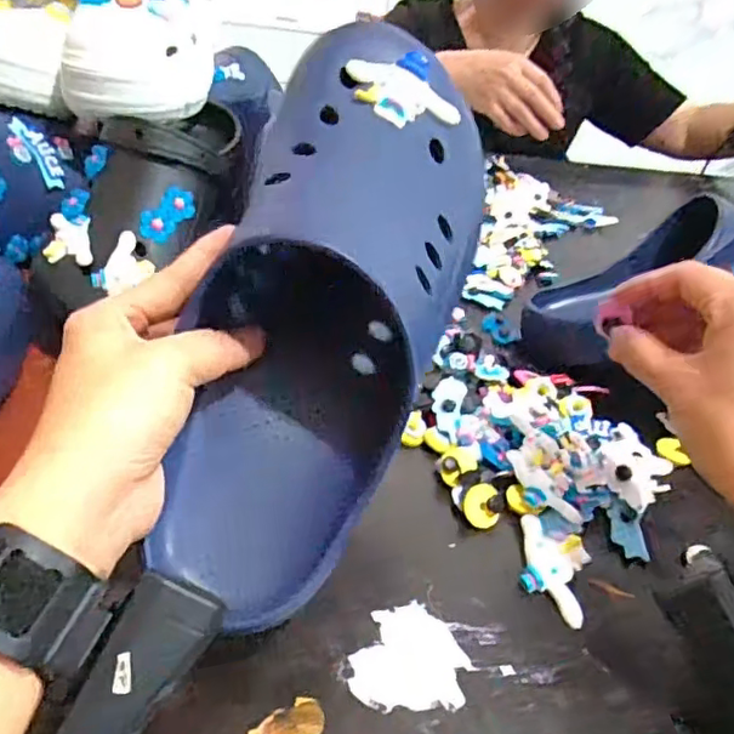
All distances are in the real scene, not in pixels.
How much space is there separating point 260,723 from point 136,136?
0.402 m

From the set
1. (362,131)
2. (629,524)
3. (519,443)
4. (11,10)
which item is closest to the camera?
(362,131)

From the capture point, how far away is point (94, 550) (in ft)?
0.828

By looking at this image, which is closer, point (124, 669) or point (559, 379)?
point (124, 669)

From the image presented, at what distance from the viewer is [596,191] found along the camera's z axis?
41.44 inches

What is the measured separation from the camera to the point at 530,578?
365 millimetres

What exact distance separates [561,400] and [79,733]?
375 millimetres

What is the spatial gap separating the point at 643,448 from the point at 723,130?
0.868 m

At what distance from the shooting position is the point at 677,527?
0.401 meters

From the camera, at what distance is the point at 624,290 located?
35.5 centimetres

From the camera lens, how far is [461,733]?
0.298m

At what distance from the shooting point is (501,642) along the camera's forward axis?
0.337 meters

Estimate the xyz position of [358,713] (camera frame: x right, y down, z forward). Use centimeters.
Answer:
(-0.4, 15.2, 30.0)

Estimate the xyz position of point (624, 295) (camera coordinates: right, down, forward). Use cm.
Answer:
(13.4, -3.7, 35.6)

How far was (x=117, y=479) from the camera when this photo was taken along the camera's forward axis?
256 millimetres

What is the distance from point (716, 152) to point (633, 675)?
0.985 meters

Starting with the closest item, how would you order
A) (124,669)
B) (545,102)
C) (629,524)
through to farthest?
(124,669)
(629,524)
(545,102)

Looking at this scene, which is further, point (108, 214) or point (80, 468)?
point (108, 214)

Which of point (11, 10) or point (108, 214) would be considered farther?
point (11, 10)

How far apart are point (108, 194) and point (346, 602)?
13.44 inches

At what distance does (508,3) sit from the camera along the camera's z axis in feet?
3.559

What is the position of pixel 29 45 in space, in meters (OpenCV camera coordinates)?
(-0.291, -0.278, 0.591)
